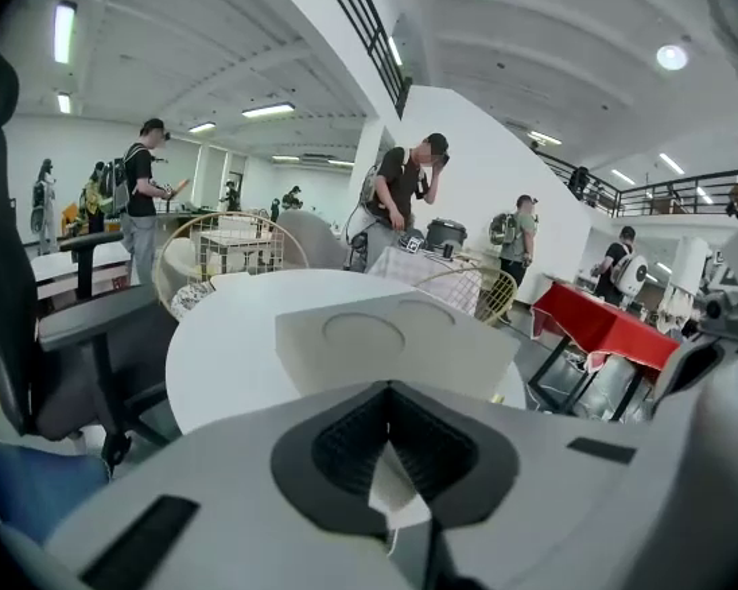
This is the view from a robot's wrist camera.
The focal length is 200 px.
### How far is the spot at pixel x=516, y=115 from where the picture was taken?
4.318 metres

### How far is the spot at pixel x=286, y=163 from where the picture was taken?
5.394 metres

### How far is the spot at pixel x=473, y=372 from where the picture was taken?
0.164 metres

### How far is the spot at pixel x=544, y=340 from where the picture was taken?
1.968 metres

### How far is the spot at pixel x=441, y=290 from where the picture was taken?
1.182 metres

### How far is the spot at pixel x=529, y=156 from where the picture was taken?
2.434 metres

